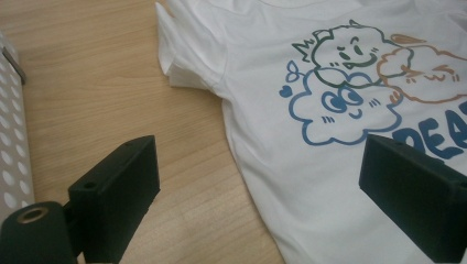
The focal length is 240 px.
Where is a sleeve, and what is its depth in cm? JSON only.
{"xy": [192, 47], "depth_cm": 24.3}
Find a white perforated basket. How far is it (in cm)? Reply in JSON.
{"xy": [17, 193], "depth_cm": 13.8}
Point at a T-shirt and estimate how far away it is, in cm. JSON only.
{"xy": [328, 72], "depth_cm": 24.3}
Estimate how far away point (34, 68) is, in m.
0.219
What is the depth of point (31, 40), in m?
0.238
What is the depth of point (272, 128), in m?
0.203
